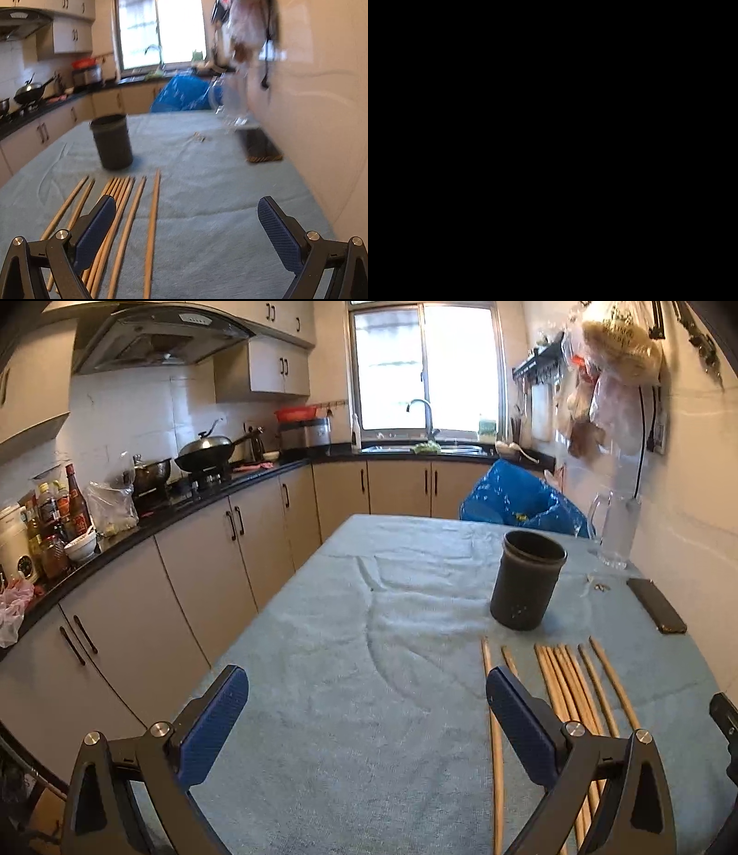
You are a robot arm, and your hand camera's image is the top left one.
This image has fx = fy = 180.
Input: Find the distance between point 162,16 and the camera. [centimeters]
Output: Depth: 175.1cm.
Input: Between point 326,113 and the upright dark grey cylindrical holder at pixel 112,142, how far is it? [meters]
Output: They're about 0.471m apart.
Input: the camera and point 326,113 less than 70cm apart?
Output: yep
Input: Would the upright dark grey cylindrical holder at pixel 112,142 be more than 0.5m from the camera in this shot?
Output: nope
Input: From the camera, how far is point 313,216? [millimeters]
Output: That's 193mm.
